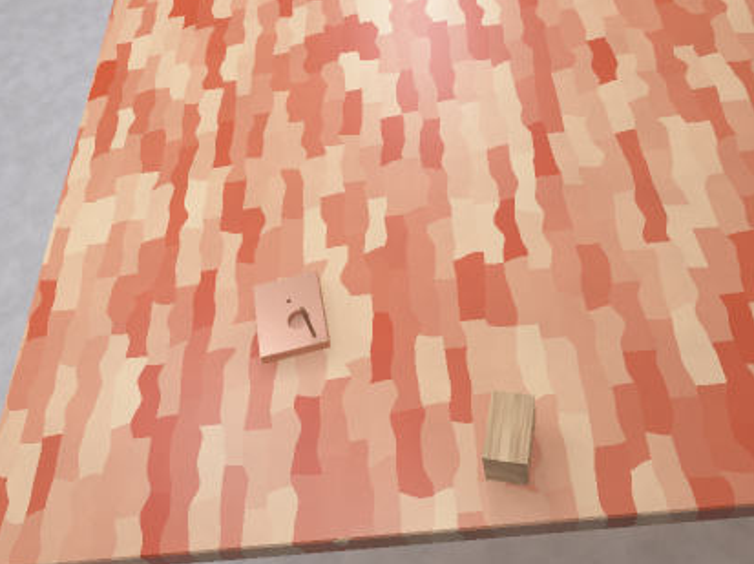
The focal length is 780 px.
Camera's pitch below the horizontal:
53 degrees
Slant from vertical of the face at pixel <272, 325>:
90 degrees
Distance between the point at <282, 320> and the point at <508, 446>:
26.7 cm
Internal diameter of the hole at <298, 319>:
2.3 cm
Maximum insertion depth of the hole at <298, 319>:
0.9 cm
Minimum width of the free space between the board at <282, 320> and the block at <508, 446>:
17.3 cm
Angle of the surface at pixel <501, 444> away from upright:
90 degrees
